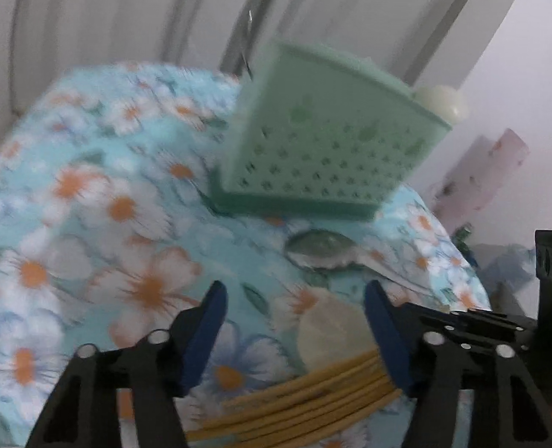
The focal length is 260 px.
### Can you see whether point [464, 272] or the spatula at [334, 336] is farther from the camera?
point [464, 272]

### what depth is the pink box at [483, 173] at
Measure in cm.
112.2

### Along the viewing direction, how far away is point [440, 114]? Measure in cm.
17.1

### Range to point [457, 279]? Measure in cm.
26.5

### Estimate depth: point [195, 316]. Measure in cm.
8.7

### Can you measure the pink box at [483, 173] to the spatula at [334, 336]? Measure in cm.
152.6

